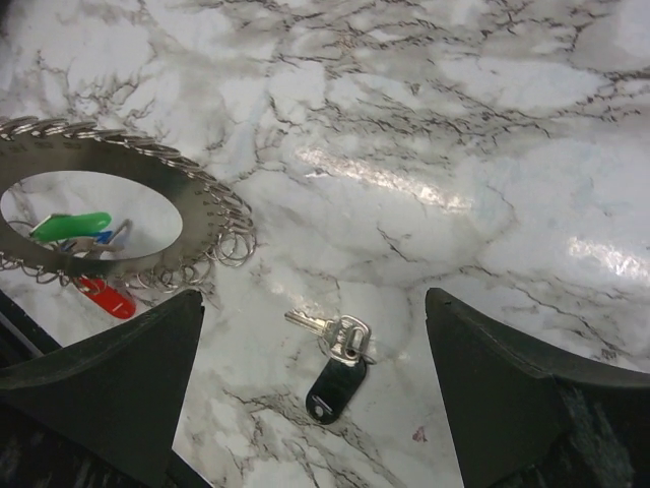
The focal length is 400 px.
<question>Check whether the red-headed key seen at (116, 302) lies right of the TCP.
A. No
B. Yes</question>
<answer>A</answer>
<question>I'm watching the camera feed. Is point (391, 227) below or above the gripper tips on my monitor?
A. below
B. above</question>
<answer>B</answer>
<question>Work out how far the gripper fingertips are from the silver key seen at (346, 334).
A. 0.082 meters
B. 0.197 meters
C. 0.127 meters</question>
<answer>A</answer>
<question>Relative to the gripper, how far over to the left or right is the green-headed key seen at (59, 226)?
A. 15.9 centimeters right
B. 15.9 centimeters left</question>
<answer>B</answer>
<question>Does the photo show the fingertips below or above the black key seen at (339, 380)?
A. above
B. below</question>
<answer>A</answer>
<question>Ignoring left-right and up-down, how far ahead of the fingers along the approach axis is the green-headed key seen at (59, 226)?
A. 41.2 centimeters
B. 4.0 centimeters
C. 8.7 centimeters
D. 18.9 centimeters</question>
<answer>C</answer>
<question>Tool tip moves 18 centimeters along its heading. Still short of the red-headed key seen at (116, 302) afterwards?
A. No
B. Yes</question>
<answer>A</answer>
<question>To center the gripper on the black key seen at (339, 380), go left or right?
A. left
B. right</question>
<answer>B</answer>
